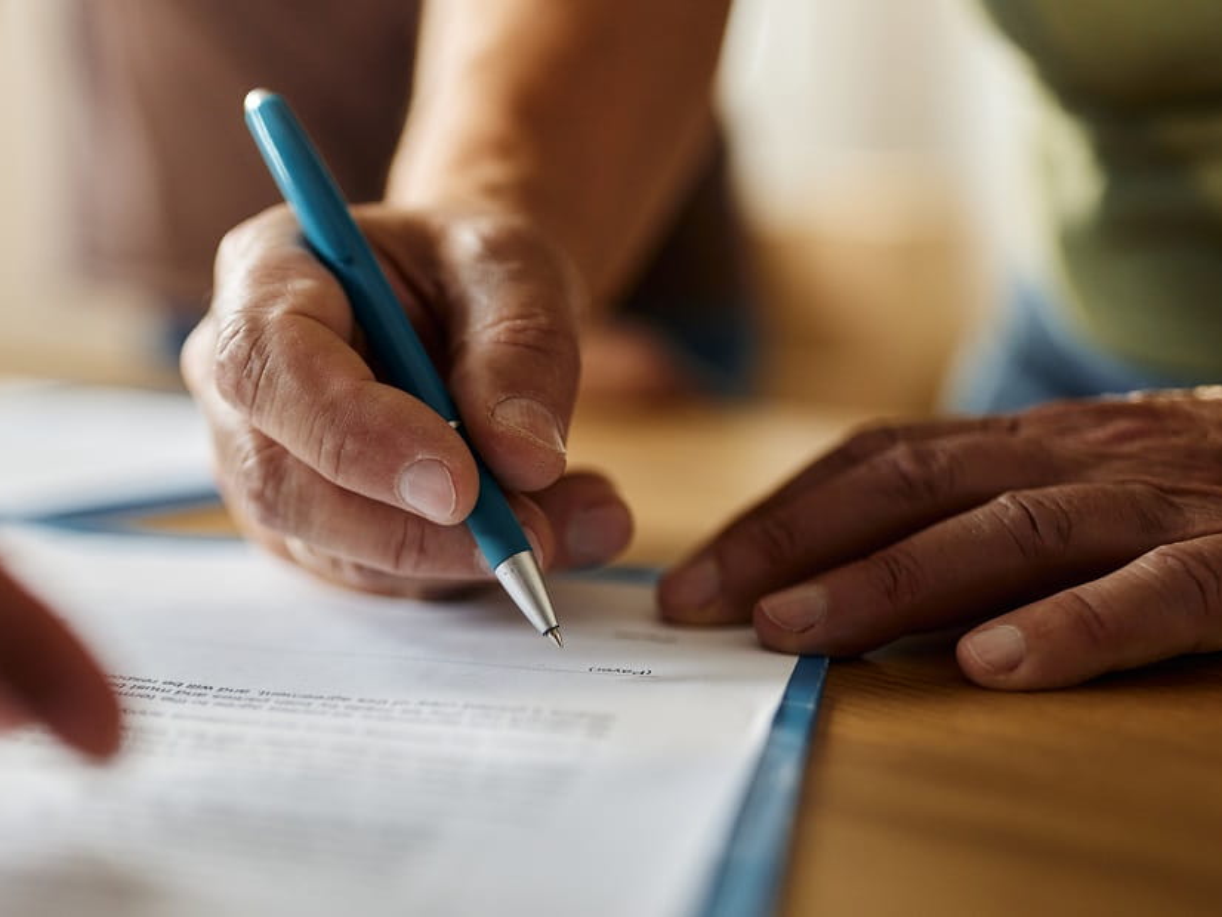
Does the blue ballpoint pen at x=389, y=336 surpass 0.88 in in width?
No
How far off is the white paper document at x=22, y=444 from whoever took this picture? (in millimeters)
613 mm
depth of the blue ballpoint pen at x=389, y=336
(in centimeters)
40.0 cm
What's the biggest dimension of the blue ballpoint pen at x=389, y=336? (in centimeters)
13.7 cm
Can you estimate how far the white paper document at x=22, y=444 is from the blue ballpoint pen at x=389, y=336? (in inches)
9.6 in
